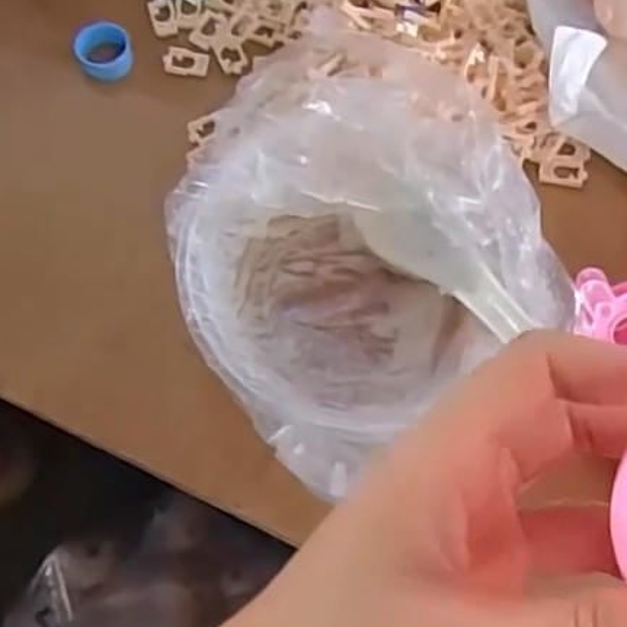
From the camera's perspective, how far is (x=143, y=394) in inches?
14.28

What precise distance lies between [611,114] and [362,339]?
16.3 cm

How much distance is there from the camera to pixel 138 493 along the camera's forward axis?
2.185 ft

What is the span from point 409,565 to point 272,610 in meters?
0.034

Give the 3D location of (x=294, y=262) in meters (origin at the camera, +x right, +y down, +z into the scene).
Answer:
(-0.008, -0.023, 0.376)

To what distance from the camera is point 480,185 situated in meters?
0.346

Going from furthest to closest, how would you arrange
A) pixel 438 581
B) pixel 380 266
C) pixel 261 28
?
pixel 261 28 → pixel 380 266 → pixel 438 581

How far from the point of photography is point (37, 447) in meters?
0.778

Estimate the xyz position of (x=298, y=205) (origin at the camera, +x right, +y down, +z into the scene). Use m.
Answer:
(-0.006, -0.046, 0.356)

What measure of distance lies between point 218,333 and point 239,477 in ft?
0.201

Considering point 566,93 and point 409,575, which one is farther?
point 566,93

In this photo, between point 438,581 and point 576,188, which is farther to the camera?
point 576,188

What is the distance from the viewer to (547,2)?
1.372 feet

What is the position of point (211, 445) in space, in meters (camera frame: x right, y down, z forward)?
(-0.042, 0.055, 0.341)

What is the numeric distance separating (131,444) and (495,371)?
21.2 cm

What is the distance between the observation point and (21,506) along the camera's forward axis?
2.549 ft

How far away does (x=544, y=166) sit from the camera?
392mm

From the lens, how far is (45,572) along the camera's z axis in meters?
0.655

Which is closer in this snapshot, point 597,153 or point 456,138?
point 456,138

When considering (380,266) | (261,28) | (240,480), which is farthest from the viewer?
(261,28)

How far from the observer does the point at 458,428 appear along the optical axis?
181mm

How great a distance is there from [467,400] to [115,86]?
30.8 cm

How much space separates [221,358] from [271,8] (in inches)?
8.06
